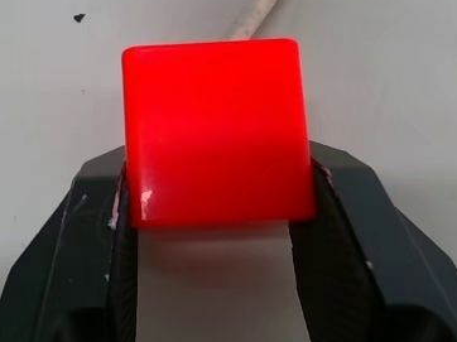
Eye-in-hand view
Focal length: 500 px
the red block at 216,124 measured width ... 2.8 centimeters.
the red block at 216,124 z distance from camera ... 7.8 centimeters.
